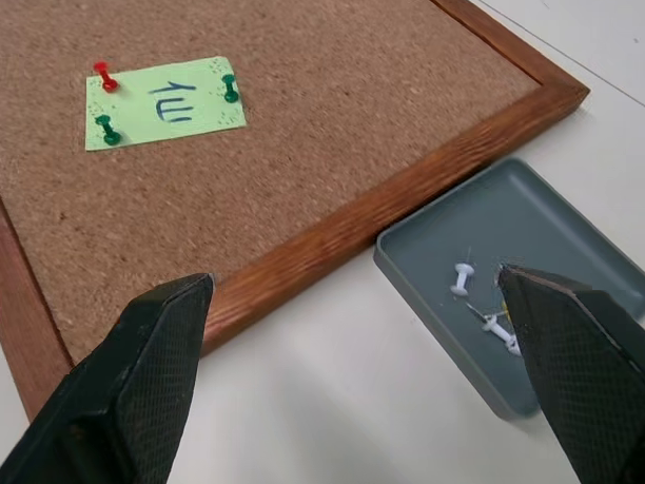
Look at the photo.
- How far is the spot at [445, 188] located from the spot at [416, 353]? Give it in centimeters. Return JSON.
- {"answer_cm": 8.0}
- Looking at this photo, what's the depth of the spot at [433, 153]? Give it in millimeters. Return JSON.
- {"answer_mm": 207}
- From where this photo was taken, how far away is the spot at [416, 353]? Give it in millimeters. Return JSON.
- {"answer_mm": 174}
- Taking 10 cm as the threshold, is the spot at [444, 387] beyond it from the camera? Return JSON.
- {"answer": true}
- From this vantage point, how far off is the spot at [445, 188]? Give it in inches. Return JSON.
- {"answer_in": 7.9}
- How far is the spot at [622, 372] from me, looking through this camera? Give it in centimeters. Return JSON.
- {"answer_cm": 6.3}
